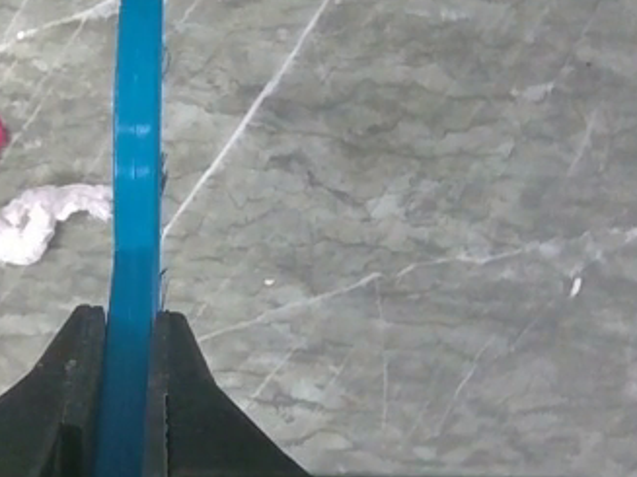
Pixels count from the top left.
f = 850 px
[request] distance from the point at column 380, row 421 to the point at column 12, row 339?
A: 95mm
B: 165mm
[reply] B
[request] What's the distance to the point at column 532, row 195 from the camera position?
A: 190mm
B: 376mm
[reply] B
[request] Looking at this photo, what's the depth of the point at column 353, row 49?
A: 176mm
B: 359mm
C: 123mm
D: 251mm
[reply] B
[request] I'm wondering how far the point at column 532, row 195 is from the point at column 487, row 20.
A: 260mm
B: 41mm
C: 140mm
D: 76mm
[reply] D
